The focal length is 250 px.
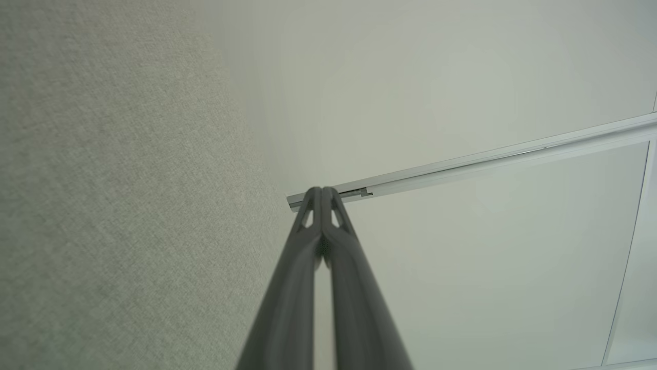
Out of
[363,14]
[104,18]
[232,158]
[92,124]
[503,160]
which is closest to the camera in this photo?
[92,124]

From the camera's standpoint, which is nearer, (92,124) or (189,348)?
(92,124)

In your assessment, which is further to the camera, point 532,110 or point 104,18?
point 532,110

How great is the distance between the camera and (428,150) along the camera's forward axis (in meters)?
0.696

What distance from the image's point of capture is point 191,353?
0.181 meters

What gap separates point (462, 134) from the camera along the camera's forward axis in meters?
0.670

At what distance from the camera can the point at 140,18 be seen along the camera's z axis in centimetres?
21.3

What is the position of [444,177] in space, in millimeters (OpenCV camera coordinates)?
(343, 4, 733)

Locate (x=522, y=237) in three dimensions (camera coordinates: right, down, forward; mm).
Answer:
(593, 188, 748)

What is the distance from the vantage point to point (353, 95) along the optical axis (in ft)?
2.139

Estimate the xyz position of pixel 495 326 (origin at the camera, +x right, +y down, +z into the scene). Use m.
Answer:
(0.575, 0.518, 0.836)

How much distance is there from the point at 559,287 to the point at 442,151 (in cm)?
57.2

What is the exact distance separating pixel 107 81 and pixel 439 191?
30.02 inches

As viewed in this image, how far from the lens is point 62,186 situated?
130 millimetres

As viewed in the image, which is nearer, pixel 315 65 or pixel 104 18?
pixel 104 18

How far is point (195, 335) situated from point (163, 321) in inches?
1.29

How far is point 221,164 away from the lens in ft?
0.902

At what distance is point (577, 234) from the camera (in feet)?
2.176

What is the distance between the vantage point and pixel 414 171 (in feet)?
2.393

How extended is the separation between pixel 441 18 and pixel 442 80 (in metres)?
0.137

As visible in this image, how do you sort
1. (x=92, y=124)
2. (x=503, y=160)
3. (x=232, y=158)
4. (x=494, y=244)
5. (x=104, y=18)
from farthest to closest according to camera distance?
1. (x=494, y=244)
2. (x=503, y=160)
3. (x=232, y=158)
4. (x=104, y=18)
5. (x=92, y=124)

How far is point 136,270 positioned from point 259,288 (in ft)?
0.485

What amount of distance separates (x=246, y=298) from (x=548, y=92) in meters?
0.798
